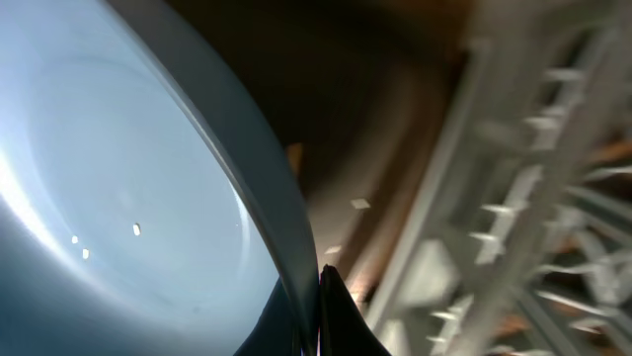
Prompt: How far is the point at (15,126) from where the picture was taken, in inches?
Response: 5.3 in.

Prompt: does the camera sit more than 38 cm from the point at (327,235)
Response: No.

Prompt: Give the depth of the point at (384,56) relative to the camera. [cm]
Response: 16.0 cm.

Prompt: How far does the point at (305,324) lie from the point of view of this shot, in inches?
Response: 2.8 in.

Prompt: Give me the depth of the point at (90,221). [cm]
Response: 14.5 cm.

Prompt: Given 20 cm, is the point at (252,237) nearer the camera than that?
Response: Yes.

